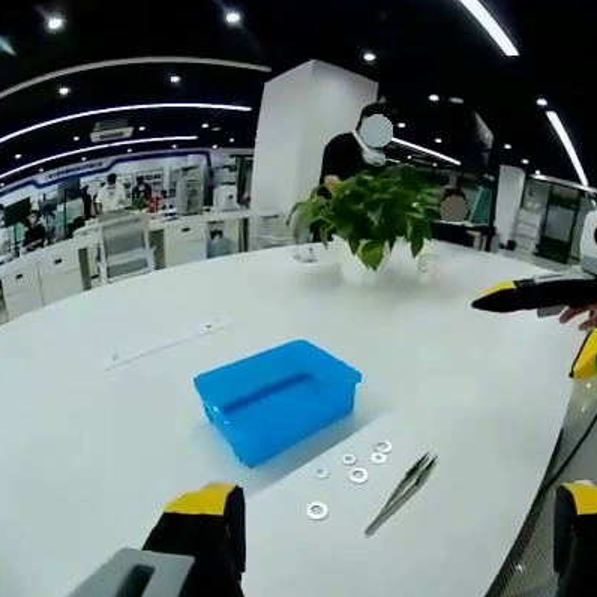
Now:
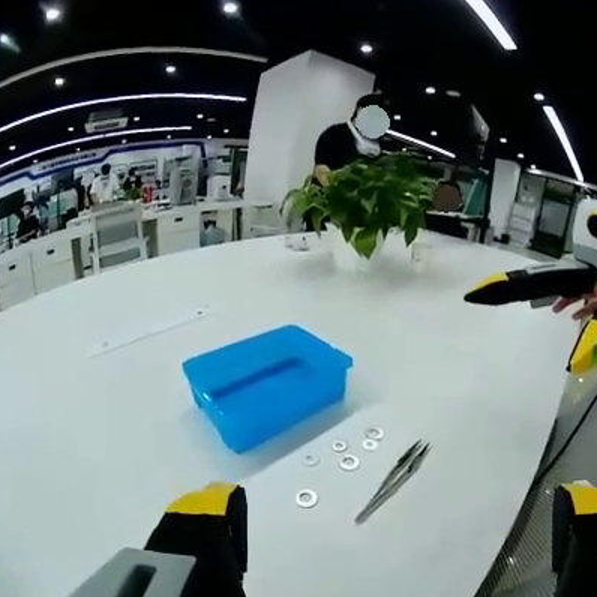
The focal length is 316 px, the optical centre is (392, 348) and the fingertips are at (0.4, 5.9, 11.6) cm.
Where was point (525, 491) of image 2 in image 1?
[531, 500]
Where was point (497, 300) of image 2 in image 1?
[504, 308]
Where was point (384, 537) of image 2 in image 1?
[392, 549]
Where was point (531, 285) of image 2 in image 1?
[538, 295]
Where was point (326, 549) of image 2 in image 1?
[336, 560]
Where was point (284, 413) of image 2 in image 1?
[294, 427]
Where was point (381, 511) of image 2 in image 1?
[389, 523]
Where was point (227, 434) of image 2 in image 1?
[239, 448]
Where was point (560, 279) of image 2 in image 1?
[566, 289]
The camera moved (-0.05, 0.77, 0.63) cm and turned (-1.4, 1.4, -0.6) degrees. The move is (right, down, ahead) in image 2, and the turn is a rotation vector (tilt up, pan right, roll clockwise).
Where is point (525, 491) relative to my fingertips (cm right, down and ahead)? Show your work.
Match in image 1: (531, 500)
Lens distortion: too large to triangulate
Depth by eye ~ 27.7 cm
Right of the camera ~ 13.5 cm
Down from the camera ~ 14.6 cm
Offset = (right, down, depth) - fingertips = (13.5, 14.6, 27.7) - (0.4, 5.9, 11.6) = (13.1, 8.7, 16.1) cm
Would closing now pinch that exact spot? no
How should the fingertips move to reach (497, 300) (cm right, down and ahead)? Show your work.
Match in image 1: (504, 308)
Lens distortion: small
Corrected for the turn = (504, 308) rotated by (1.4, -1.4, 0.6) degrees = (496, 302)
Disparity in y = 302 - 300 = 2 px, too small to triangulate
Depth by eye ~ 26.8 cm
Right of the camera ~ 9.3 cm
Down from the camera ~ -4.2 cm
Offset = (right, down, depth) - fingertips = (9.3, -4.2, 26.8) - (0.4, 5.9, 11.6) = (8.9, -10.1, 15.2) cm
Would closing now pinch that exact spot? no
